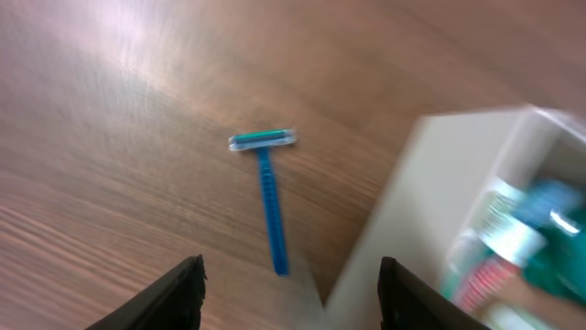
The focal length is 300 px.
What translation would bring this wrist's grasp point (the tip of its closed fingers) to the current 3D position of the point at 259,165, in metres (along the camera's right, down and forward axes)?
(-0.025, -0.034, 0.132)

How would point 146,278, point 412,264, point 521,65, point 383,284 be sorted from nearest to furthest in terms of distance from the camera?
point 383,284
point 412,264
point 146,278
point 521,65

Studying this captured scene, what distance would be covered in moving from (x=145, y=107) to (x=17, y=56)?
0.278 feet

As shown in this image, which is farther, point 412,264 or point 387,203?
point 387,203

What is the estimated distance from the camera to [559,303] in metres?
0.287

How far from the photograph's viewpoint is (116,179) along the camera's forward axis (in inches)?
8.39

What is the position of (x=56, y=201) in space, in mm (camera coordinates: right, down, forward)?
(-169, 25, 208)

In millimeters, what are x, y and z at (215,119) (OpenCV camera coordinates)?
(-58, -34, 219)

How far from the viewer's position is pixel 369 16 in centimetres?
22.9

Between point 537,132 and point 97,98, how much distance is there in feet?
0.890

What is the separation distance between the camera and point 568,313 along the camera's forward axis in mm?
290

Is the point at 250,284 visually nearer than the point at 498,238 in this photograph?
No

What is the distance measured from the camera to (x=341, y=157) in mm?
237

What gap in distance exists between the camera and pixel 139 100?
8.27 inches

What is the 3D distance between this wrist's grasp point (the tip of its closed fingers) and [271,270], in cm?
15.2

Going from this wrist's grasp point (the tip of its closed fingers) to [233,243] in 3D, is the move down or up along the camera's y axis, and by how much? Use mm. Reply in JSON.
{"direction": "down", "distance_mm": 26}

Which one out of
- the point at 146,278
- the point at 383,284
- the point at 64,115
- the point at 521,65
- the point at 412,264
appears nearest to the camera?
the point at 383,284

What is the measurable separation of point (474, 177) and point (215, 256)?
7.30 inches

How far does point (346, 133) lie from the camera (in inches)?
9.28

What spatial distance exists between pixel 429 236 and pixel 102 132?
0.751 feet

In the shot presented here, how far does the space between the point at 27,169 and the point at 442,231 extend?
10.80 inches

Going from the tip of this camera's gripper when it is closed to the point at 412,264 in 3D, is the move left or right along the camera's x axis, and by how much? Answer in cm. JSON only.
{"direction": "right", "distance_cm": 7.3}

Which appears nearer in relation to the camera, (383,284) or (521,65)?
(383,284)

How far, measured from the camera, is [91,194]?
0.694 feet

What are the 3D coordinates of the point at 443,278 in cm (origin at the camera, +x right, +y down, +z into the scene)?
(7.9, 5.9, 15.5)

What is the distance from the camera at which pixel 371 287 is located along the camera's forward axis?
21.0cm

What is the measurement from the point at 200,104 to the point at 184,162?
45 mm
